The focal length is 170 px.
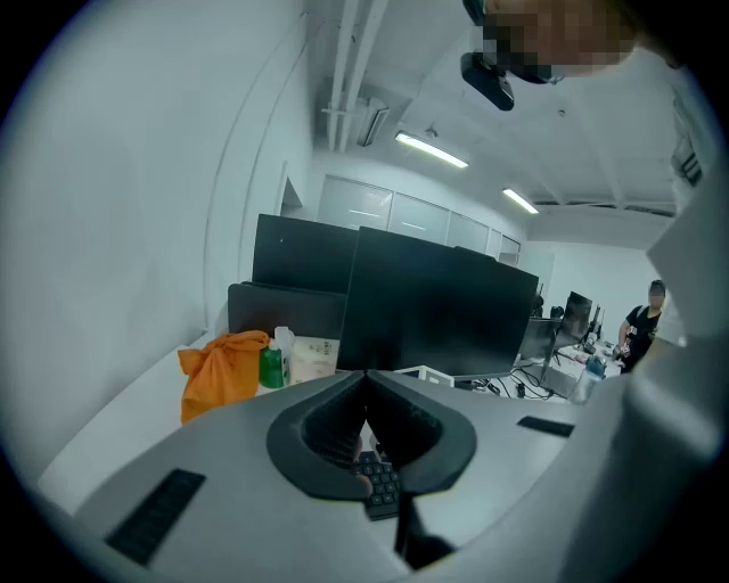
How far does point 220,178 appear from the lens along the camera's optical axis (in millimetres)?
531

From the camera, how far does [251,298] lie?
41.4 centimetres

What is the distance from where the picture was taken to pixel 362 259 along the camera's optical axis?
32.6cm

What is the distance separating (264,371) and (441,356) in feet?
1.46

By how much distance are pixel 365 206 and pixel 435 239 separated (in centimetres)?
144.1

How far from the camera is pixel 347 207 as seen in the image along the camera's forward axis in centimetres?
263.1

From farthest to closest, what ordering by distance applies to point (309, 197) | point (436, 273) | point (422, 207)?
point (422, 207) → point (309, 197) → point (436, 273)

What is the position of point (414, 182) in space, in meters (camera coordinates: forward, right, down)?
(2.735, 0.912, -1.900)

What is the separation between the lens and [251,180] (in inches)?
31.31

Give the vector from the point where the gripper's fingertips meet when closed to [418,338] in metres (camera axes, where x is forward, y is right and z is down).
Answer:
(0.252, 0.114, 0.057)

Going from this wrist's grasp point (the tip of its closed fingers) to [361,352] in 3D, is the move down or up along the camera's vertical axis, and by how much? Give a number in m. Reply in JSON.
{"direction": "down", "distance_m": 0.083}

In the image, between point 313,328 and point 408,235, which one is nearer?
point 313,328

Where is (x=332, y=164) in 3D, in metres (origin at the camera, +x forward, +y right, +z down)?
(2.417, -0.501, -2.016)

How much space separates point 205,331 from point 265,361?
18.98 inches

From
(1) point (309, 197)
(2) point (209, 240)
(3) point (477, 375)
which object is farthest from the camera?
(1) point (309, 197)

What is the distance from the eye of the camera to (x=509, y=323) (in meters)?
0.39

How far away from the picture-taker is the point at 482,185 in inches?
117.60

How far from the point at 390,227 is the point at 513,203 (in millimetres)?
3505

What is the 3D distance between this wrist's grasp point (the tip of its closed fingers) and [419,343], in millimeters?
289

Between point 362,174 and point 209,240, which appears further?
point 362,174

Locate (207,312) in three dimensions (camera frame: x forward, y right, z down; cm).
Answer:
(62.1, -70.1, 10.8)

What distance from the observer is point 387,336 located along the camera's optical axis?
0.35 m

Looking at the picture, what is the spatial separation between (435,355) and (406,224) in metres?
2.86

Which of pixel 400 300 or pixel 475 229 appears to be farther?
pixel 475 229

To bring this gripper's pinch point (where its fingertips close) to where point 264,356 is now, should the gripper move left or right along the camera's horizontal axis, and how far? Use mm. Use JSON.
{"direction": "left", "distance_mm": 262}

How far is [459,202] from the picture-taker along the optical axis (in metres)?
2.97

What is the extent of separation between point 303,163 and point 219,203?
1.78 metres
